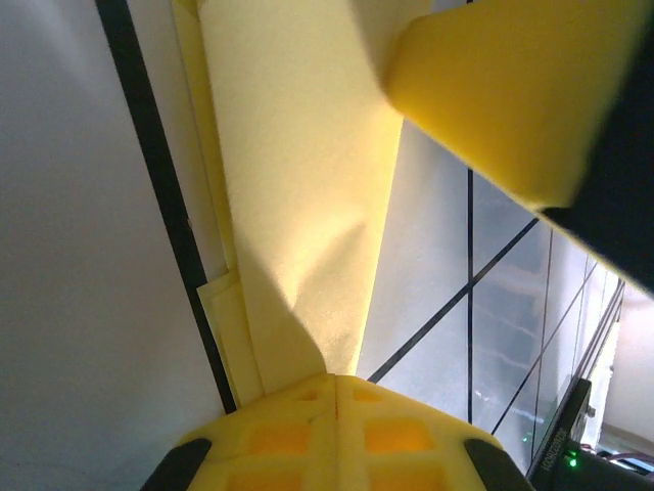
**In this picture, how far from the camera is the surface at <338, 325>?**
3.6 inches

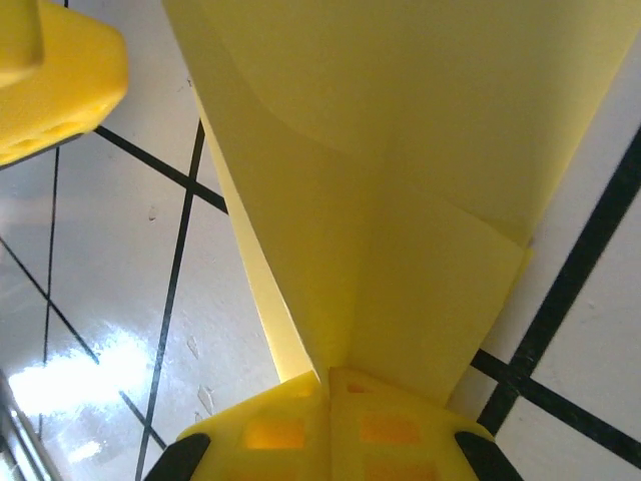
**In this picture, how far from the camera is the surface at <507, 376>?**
2.8 inches

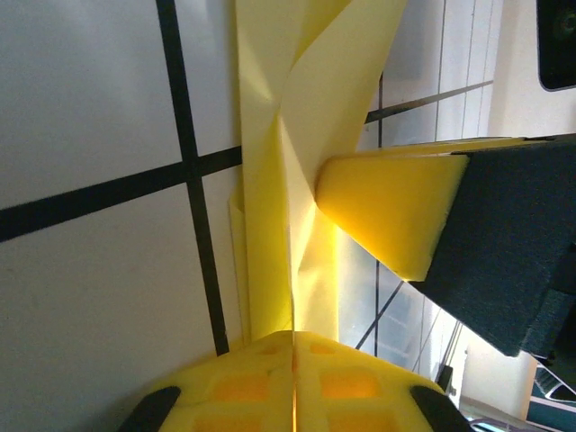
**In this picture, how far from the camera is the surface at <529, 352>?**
3.8 inches

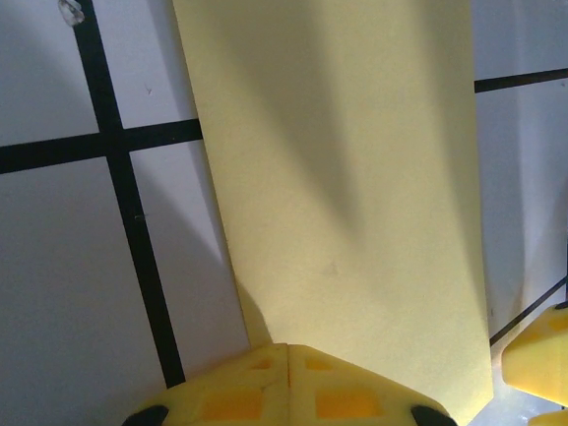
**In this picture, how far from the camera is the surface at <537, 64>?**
6.1 inches

